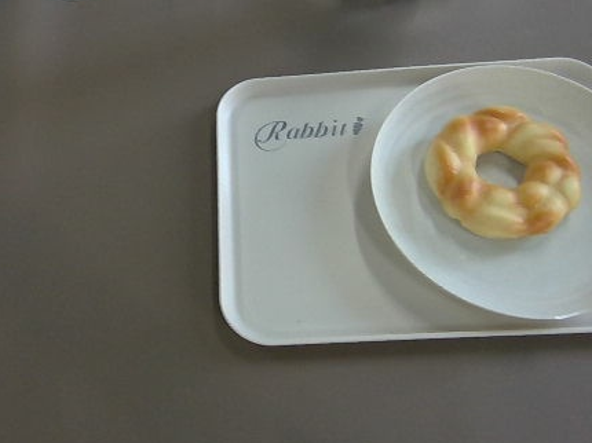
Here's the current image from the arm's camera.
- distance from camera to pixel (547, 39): 54.0cm
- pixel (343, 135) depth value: 53.2cm
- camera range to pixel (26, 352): 50.0cm
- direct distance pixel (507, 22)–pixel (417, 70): 8.5cm
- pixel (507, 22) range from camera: 54.9cm
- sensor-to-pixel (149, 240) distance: 52.0cm
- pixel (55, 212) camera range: 53.7cm
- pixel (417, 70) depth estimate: 54.4cm
